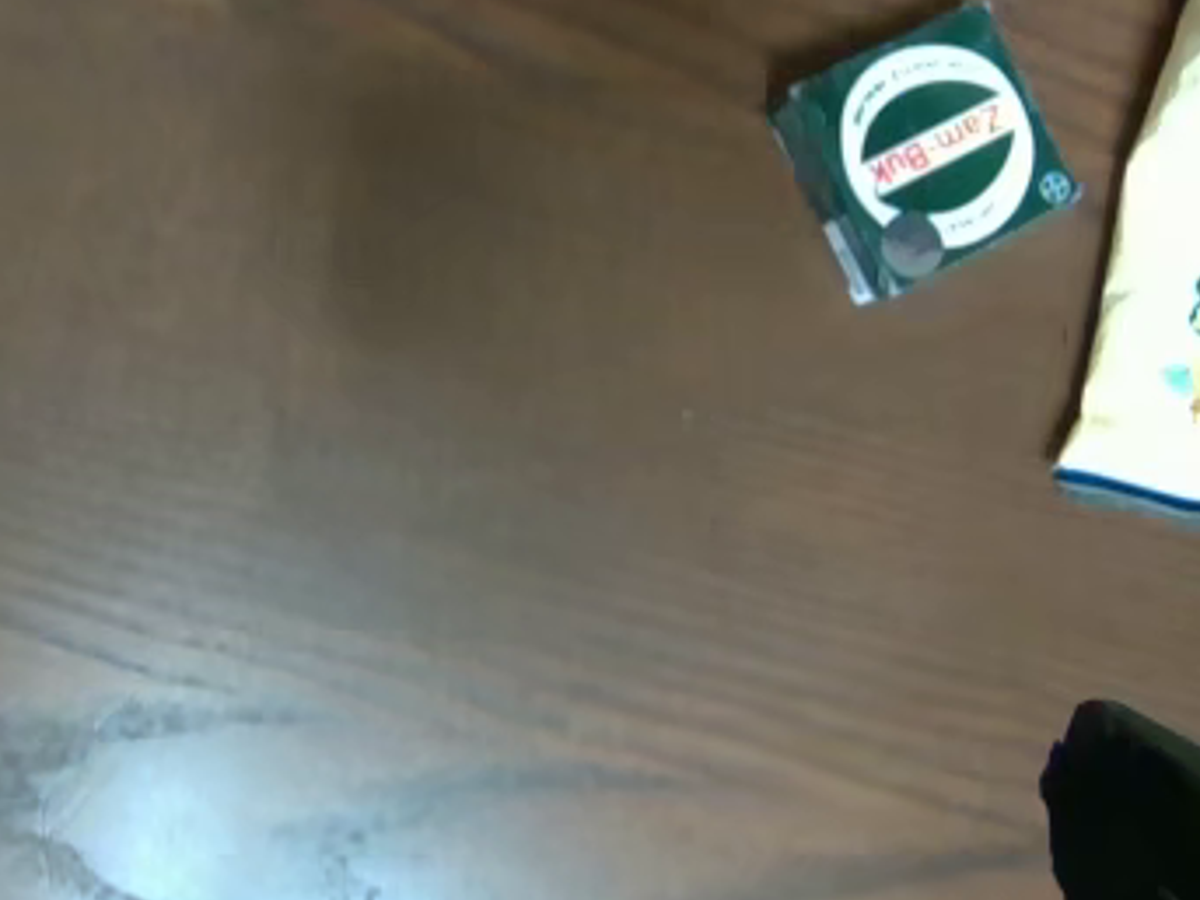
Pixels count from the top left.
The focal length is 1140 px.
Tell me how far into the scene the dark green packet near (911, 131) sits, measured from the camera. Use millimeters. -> 303 millimeters
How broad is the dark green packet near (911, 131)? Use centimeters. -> 6.5 centimeters
